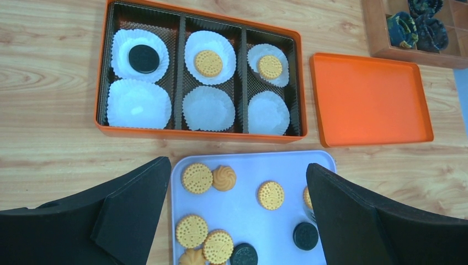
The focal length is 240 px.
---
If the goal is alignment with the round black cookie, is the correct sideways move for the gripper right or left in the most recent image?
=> right
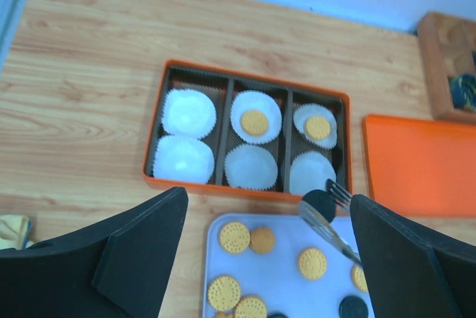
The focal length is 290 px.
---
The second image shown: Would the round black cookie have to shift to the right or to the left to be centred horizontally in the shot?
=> left
